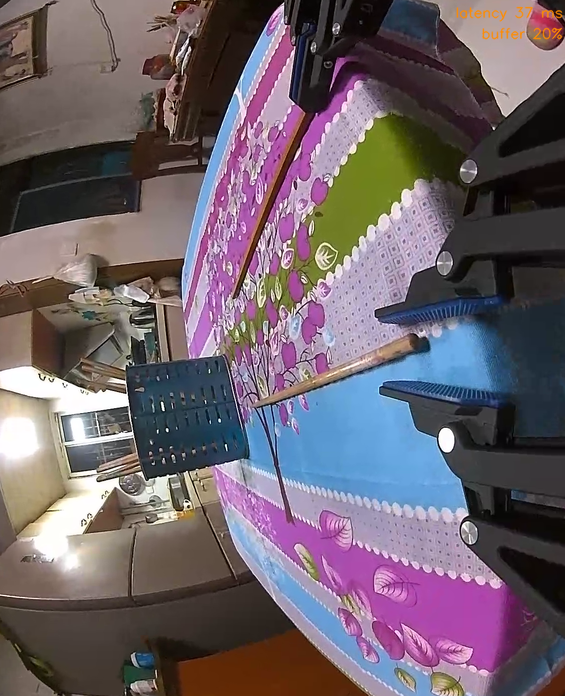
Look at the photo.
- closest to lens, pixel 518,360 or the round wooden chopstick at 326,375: pixel 518,360
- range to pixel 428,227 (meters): 0.105
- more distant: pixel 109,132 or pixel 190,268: pixel 109,132
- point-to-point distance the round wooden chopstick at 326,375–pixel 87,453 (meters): 3.924
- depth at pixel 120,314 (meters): 2.091
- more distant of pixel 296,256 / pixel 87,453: pixel 87,453
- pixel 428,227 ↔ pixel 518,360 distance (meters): 0.062
